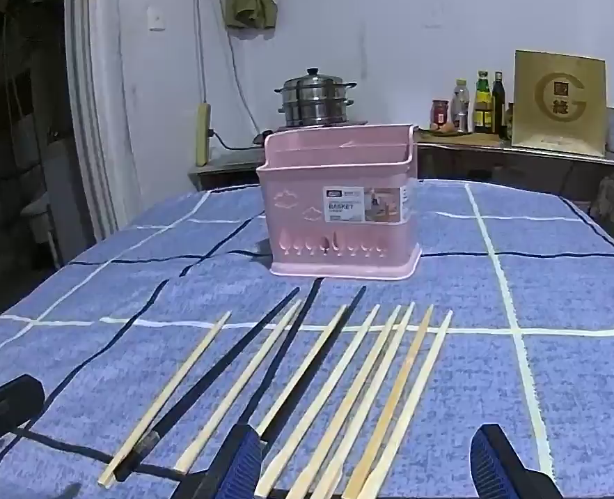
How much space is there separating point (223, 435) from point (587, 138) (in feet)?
4.319

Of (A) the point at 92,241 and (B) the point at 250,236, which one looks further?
(A) the point at 92,241

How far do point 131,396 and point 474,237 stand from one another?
403mm

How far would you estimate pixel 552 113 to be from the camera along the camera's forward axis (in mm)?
1099

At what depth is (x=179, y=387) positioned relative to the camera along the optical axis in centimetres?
27.6

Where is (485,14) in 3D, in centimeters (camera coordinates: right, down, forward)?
(66.6, -98.4, 144.0)

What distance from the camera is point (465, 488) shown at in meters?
0.165

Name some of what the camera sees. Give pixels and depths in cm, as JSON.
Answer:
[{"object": "pink basket", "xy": [341, 206], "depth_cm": 39.4}]

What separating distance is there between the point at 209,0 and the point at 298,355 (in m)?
1.750

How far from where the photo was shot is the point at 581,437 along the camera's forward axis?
0.177m

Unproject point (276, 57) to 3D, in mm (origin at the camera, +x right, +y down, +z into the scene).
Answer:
(-158, -884, 1828)

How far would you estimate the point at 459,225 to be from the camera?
1.719ft

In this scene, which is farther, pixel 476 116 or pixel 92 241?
pixel 92 241

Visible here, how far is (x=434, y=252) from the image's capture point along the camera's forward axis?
1.460 ft

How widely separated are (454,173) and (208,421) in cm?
153.6

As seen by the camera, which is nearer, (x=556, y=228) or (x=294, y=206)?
(x=294, y=206)

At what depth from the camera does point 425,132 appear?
1.360 m

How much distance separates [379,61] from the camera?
167.4 cm
